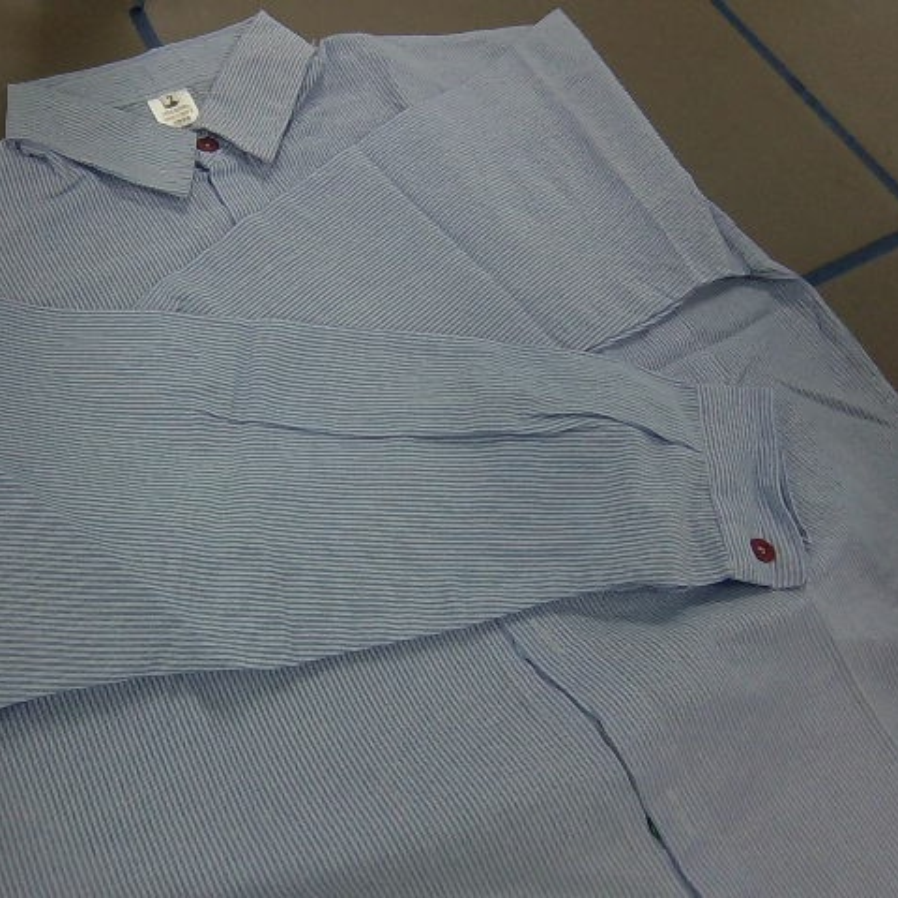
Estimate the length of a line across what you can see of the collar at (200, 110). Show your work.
True size ~ 15.2 cm
Edge pixels: (58, 152), (302, 80)
Apparent size = sqrt((302 - 58)**2 + (152 - 80)**2) = 254 px
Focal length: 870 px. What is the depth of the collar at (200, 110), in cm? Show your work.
Distance from the camera = focal length * true size / apparent size = 870 * 15.2 / 254 = 52.1 cm
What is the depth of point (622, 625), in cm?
40.4
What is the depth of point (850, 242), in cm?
54.1
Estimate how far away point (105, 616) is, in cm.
37.5
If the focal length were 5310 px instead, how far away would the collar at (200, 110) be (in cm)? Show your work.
Distance from the camera = focal length * true size / apparent size = 5310 * 15.2 / 254 = 317.8 cm
